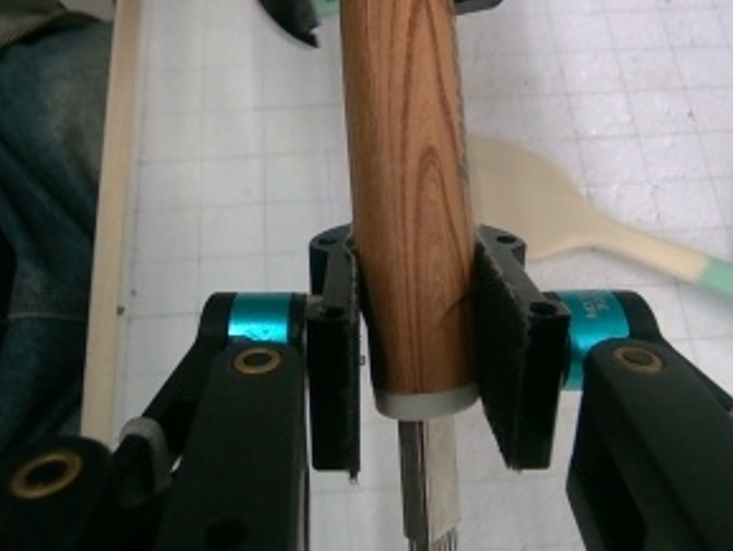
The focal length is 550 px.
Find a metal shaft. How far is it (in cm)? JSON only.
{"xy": [427, 435], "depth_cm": 9.5}
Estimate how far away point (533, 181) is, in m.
0.197
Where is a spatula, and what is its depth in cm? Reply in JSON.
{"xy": [528, 201], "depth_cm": 19.4}
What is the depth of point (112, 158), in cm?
21.2
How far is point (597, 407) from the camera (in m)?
0.068
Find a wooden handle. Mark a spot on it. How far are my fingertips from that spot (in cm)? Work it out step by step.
Where the fingertips would meet: at (399, 292), depth: about 11.2 cm
Wooden handle: at (412, 224), depth: about 8.9 cm
Ahead = object depth - fingertip depth = 8.9 - 11.2 = -2.3 cm
Right of the fingertips: about 0.0 cm
Down from the fingertips: about -1.3 cm
Straight-line distance = sqrt(ahead^2 + right^2 + down^2) = sqrt((-2.3)^2 + 0.0^2 + (-1.3)^2) = 2.6 cm
